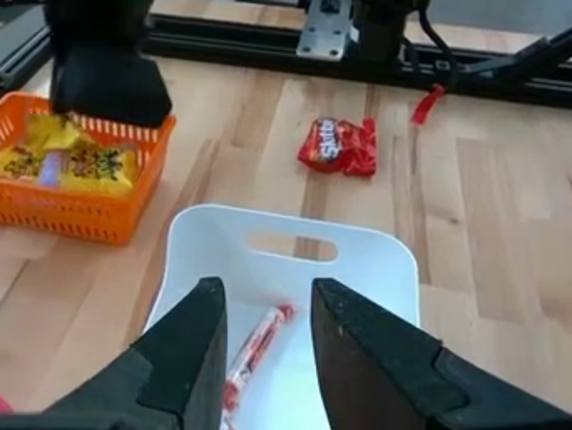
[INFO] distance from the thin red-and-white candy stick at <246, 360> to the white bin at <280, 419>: 1.5 inches
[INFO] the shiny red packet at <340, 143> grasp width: 2.5 inches
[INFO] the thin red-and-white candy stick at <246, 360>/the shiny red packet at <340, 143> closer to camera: the thin red-and-white candy stick
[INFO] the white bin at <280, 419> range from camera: 11.9 inches
